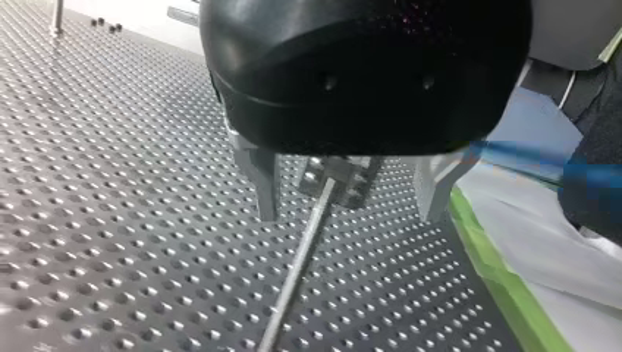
**Using depth, how far is the surface at <559, 310> from the slim metal post @ <299, 257>?
A: 21.5 centimetres
B: 31.8 centimetres**
B

**Compare the depth of the surface at <559, 310> and the slim metal post @ <299, 257>; which is closer to the camera?
A: the slim metal post @ <299, 257>
B: the surface at <559, 310>**
A

**What's the distance to the surface at <113, 144> from the camera position?
A: 77.6 centimetres
B: 39.0 centimetres
C: 19.7 centimetres**
B

**Tell me the distance between the camera and the surface at <568, 46>.
A: 117.7 centimetres
B: 204.0 centimetres**
A

**Would you say the surface at <144, 90> lies more than 110 centimetres from where the camera is?
A: No
B: Yes**
A

